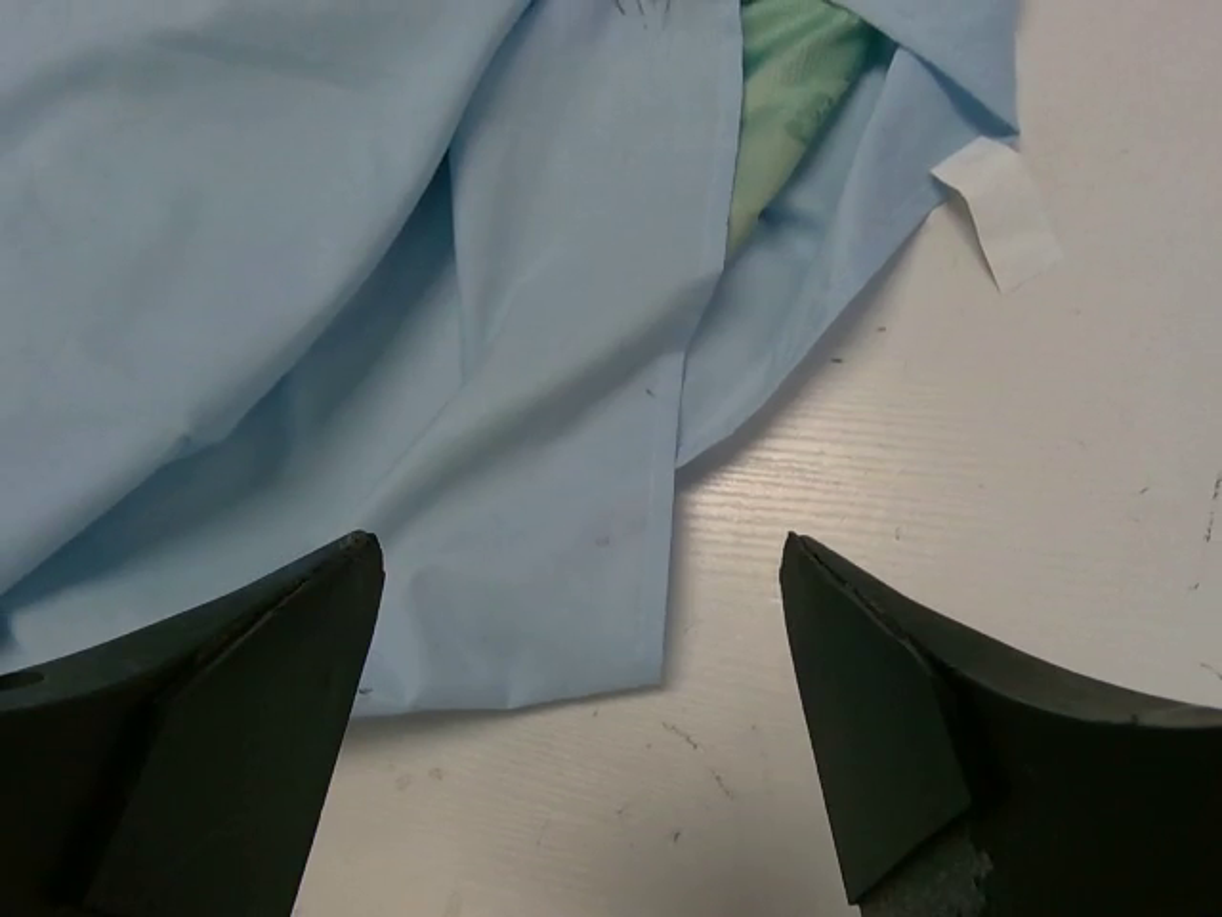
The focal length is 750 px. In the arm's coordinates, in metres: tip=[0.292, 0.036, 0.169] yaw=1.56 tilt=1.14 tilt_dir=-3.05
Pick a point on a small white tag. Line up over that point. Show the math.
Small white tag: at (1003, 211)
Going straight down, the gripper lands at: (669, 600)
Gap right in the image: about 0.134 m
Gap up in the image: about 0.153 m
Image right, in the arm's axes = (cos(yaw), sin(yaw)) = (cos(1.56), sin(1.56)) = (0.011, 1.000)
Image up, in the arm's axes = (-sin(yaw), cos(yaw)) = (-1.000, 0.011)
Move = gap right * image right + gap up * image up = 0.134 * (0.011, 1.000) + 0.153 * (-1.000, 0.011) = (-0.152, 0.136) m
Target = tip + move = (0.292, 0.036) + (-0.152, 0.136) = (0.140, 0.172) m
Length of the move = sqrt((-0.152)^2 + 0.136^2) = 0.204 m
Lined up to begin with (within 0.02 m)? 0.204 >= 0.02, so no
